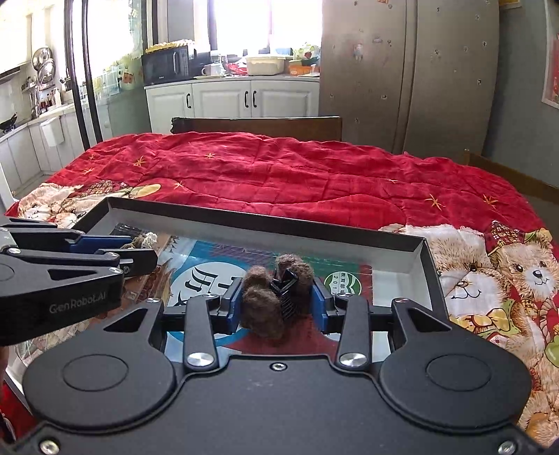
**Is the gap between the camera and the brown fuzzy hair clip at (276,298) smaller than 70 mm?
1: Yes
2: No**
2

**Going by depth from the camera, is the spot at (67,301) the nearer one relative to the microwave at (168,65)?
1: No
2: Yes**
2

**Quick one: depth of the spot at (419,272)?
1: 41 mm
2: 86 mm
3: 385 mm
4: 182 mm**
4

**For the log: distance between the brown fuzzy hair clip at (276,298) and the microwave at (168,65)?
1: 2963 mm
2: 2009 mm
3: 6448 mm
4: 4371 mm**
2

**How far into the scene is the spot at (416,172), counting from the camera?
1: 687 mm
2: 364 mm**
2

**I'm trying to figure out if the spot at (136,355) or the spot at (174,65) is closer to the camera. Which?
1: the spot at (136,355)
2: the spot at (174,65)**
1

**Give an estimate of the distance between the spot at (100,112) and the spot at (419,272).
1: 630 mm
2: 1147 mm
3: 2087 mm**
3

**What distance is the spot at (100,112) from the camera at?
1: 2160 mm
2: 1465 mm**
2

